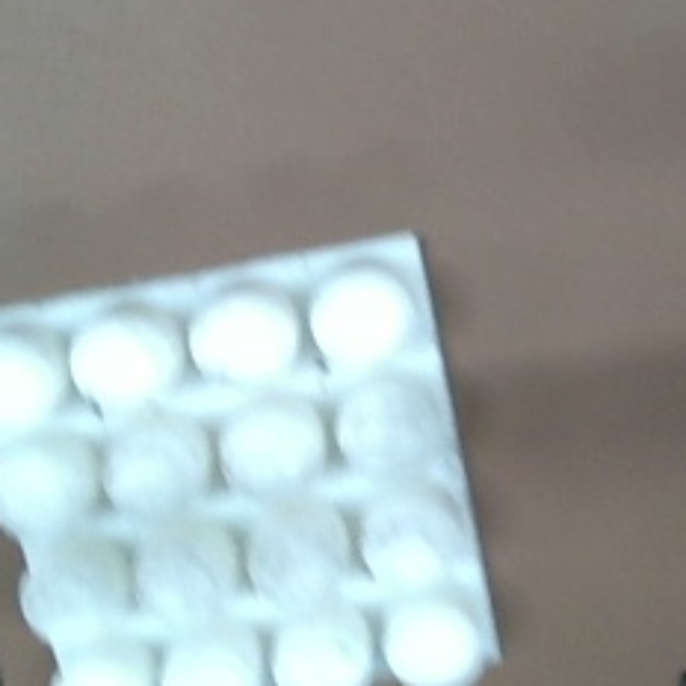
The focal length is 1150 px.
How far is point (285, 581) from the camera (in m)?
0.307
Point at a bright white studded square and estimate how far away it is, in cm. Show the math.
Location: (226, 483)
Endpoints: (14, 540), (462, 457)
Apparent size = sqrt((462 - 14)^2 + (540 - 457)^2) = 456 px
True size: about 12.6 cm
Distance from the camera = focal length * true size / apparent size = 1150 * 12.6 / 456 = 31.8 cm
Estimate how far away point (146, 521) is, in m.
0.318
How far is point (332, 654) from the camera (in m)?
0.315
